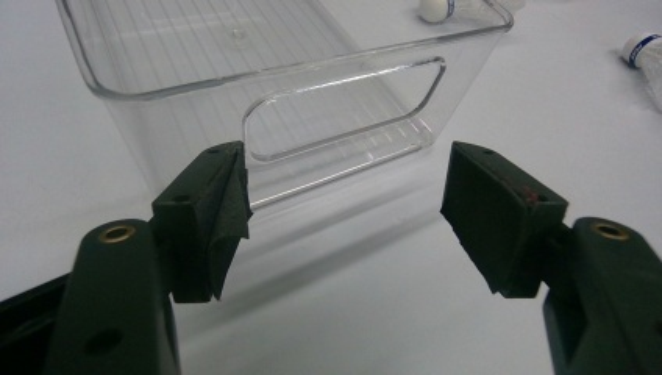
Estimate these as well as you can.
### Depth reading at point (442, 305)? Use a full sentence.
From where the picture was taken, point (442, 305) is about 15.3 centimeters away.

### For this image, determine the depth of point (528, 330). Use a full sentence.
Point (528, 330) sits 15.4 centimeters from the camera.

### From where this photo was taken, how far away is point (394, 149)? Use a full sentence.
The distance between the lens and point (394, 149) is 19.9 centimeters.

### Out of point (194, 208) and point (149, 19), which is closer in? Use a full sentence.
Out of point (194, 208) and point (149, 19), closest to the camera is point (194, 208).

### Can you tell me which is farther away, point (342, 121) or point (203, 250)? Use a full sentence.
Of point (342, 121) and point (203, 250), the one sitting further away is point (342, 121).

